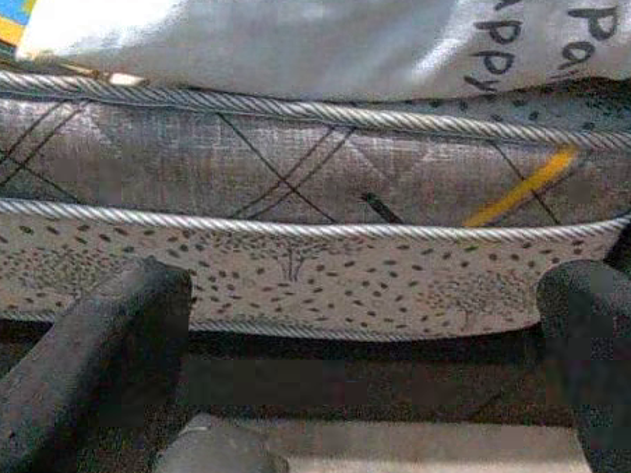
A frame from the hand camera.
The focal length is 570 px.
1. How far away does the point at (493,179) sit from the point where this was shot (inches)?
12.6 inches
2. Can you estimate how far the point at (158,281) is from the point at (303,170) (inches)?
8.8 inches
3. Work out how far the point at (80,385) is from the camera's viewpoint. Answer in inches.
2.4 inches
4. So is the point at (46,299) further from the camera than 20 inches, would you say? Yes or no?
no
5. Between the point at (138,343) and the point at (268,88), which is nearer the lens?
the point at (138,343)
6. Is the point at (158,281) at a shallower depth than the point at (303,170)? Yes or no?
yes
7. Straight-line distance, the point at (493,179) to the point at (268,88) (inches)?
5.4 inches
